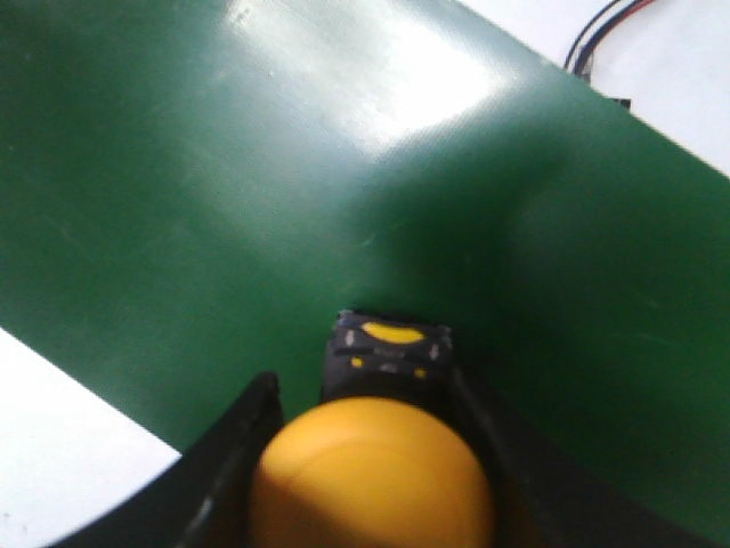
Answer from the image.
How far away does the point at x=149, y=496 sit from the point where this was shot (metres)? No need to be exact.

0.07

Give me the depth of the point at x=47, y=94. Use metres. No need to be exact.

0.16

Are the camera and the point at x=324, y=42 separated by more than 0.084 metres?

yes

